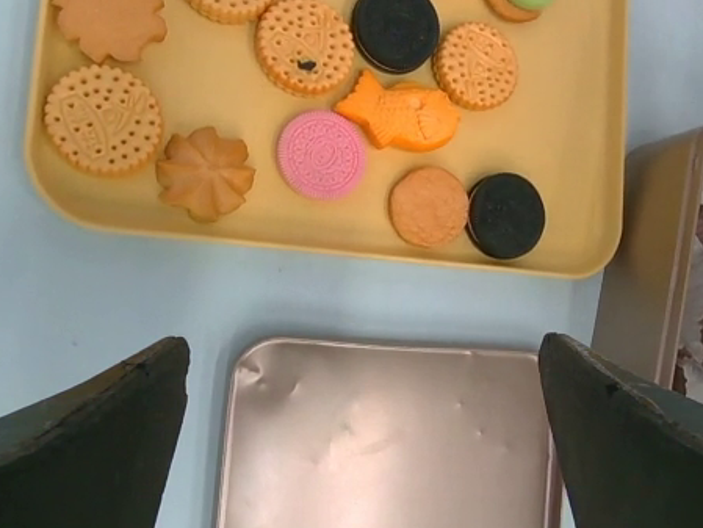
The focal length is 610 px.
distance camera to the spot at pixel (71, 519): 9.2 cm
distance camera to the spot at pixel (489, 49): 32.7 cm
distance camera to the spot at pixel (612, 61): 36.0 cm
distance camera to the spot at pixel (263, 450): 28.6 cm
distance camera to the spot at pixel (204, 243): 28.6 cm
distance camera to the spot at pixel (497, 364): 32.8 cm
